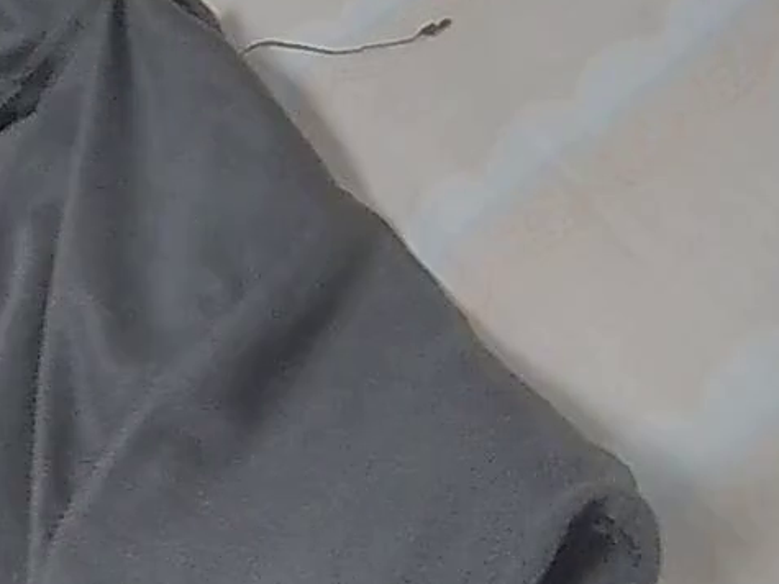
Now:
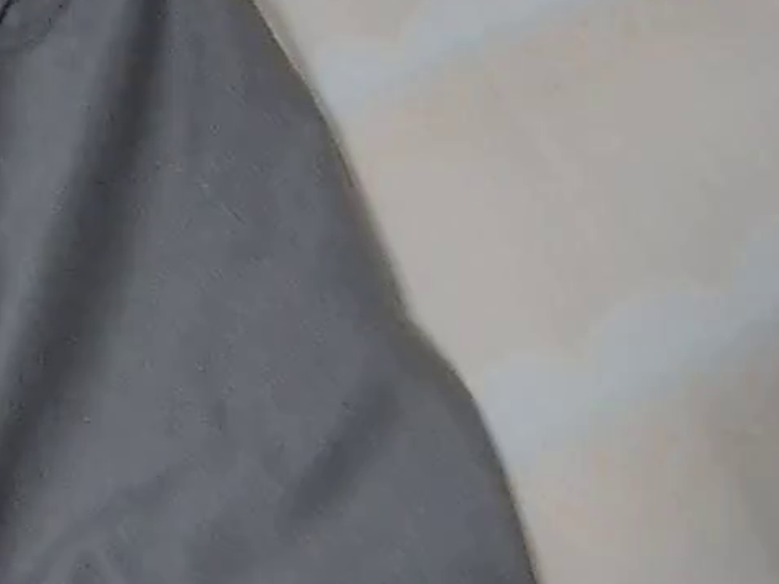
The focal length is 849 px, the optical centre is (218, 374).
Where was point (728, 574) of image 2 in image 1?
out of view
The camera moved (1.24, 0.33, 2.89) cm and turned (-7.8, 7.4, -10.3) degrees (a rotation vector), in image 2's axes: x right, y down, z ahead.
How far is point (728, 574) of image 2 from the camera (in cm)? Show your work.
Match in image 1: out of view, so can't triangulate
Estimated depth ~ 11.7 cm
